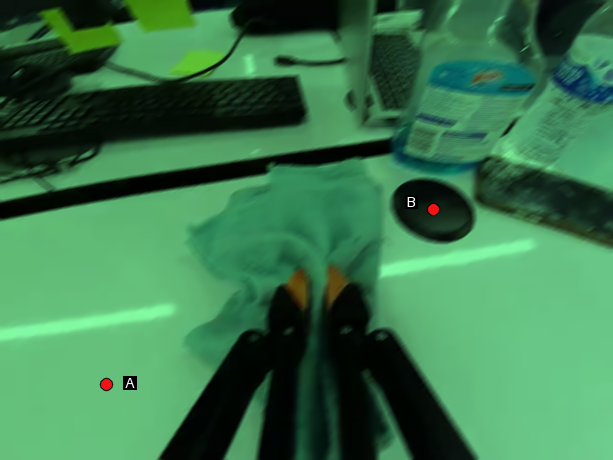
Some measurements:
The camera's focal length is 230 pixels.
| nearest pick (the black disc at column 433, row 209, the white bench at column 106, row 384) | the white bench |
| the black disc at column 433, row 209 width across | 9 centimetres |
